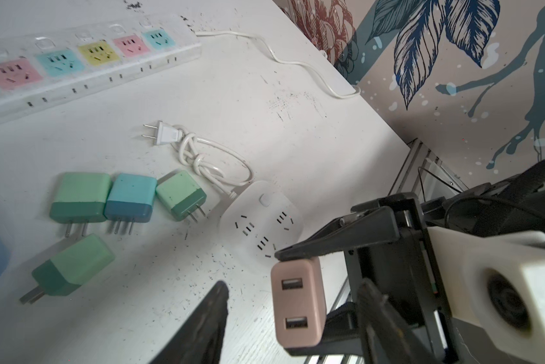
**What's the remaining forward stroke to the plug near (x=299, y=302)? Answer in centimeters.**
1.4 centimeters

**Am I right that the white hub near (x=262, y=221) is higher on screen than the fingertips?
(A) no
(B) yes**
B

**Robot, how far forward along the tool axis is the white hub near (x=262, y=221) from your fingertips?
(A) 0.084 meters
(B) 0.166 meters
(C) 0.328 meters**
B

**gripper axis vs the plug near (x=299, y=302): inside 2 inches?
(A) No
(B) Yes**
B

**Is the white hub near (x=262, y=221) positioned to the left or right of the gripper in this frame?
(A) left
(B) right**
A

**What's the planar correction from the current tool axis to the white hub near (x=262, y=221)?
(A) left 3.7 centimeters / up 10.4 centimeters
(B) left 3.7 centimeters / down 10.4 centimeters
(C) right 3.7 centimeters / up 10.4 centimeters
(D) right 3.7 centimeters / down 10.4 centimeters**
B

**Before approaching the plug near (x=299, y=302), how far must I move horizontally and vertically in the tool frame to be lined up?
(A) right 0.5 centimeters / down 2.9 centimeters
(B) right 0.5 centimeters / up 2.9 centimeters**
A

